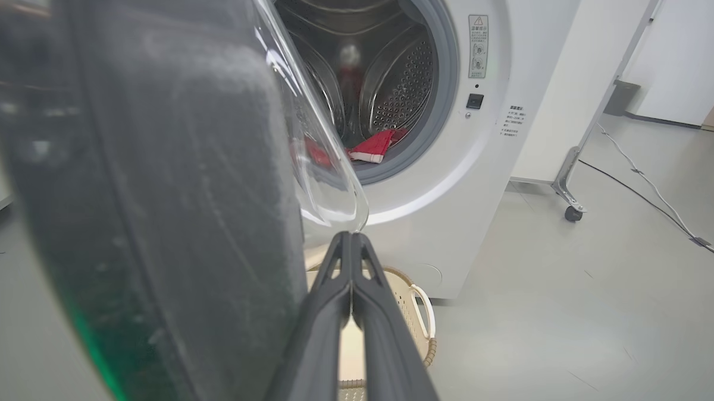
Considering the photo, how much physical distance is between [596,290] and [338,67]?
0.91 metres

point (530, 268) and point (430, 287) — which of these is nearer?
point (430, 287)

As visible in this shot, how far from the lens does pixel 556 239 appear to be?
0.95 meters

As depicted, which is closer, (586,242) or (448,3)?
(448,3)

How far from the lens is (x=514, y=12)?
1.188ft

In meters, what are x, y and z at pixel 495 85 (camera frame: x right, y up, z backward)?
(0.201, 0.167, -0.424)

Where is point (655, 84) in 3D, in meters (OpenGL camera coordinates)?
(2.539, 0.991, -2.370)

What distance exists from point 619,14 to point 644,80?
2.34 metres

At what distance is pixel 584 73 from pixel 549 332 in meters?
0.83

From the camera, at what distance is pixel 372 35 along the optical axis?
2.248ft

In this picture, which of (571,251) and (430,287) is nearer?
(430,287)

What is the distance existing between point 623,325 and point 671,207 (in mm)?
919

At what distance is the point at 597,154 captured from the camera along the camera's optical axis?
1.67m

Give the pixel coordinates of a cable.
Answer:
(660, 192)

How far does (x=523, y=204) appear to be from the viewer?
1.12 meters

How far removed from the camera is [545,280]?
78.6 cm

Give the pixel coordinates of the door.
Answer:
(153, 192)

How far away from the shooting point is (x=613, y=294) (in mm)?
756

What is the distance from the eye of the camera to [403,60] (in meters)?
0.71
